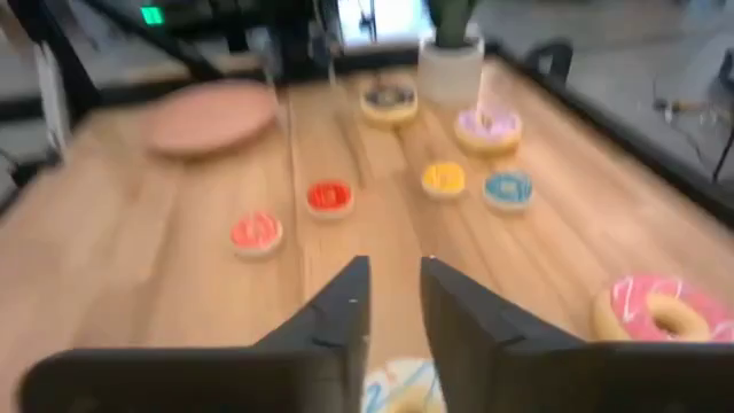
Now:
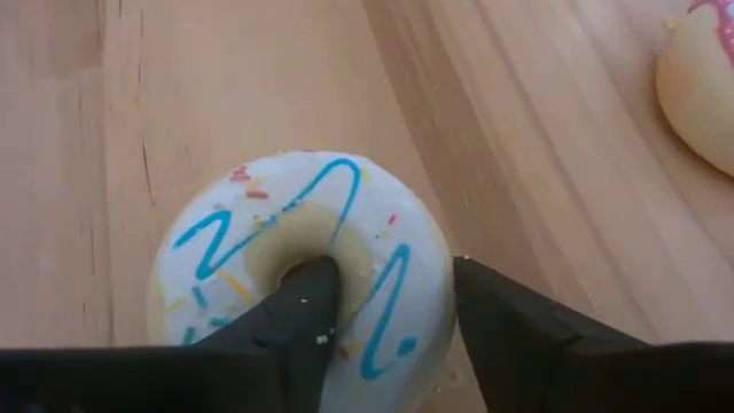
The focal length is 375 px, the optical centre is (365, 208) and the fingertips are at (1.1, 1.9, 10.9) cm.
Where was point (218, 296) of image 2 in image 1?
out of view
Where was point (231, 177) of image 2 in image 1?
[382, 370]
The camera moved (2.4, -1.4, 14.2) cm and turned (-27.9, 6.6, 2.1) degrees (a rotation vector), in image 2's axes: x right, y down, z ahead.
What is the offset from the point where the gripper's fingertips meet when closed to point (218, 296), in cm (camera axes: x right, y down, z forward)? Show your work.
In image 1: out of view, so can't triangulate
Estimated depth ≈ 9.5 cm
Right of the camera = (x − centre x) × depth ÷ focal length = (218 − 365) × 9.5 ÷ 375 = -3.7 cm
Down from the camera = (y − centre y) × depth ÷ focal length = (296 − 208) × 9.5 ÷ 375 = 2.2 cm
Offset = (right, down, depth) − fingertips = (-3.7, 2.2, 9.5) − (1.1, 1.9, 10.9) = (-4.8, 0.3, -1.4) cm
Is that point where the fingertips would close? maybe
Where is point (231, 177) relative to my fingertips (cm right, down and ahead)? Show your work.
In image 1: (382, 370)
Lens distortion: small
Without the rotation = (382, 370) rotated by (27.9, -6.6, -2.1) degrees = (341, 178)
Disparity in x = 341 − 231 = 110 px
Pixels from centre = 341 − 365 = -24 px
Depth = (focal length × move right − pixels from centre × move ahead) ÷ disparity = (375 × 2.4 − (-24) × 14.2) ÷ 110 = (900 − (-340.8)) ÷ 110 = 1240.8 ÷ 110 = 11.3 cm
Right of the camera = (x − centre x) × depth ÷ focal length = (231 − 365) × 11.3 ÷ 375 = -4.0 cm
Down from the camera = (y − centre y) × depth ÷ focal length = (177 − 208) × 11.3 ÷ 375 = -0.9 cm
Offset = (right, down, depth) − fingertips = (-4.0, -0.9, 11.3) − (1.1, 1.9, 10.9) = (-5.1, -2.8, 0.4) cm
Is that point where the fingertips would close? no
